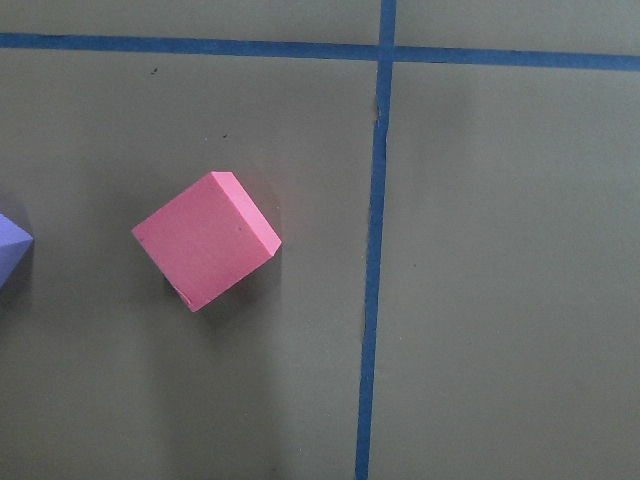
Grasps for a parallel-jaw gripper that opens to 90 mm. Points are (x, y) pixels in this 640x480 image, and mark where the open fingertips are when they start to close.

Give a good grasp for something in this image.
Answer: [[198, 170], [221, 304]]

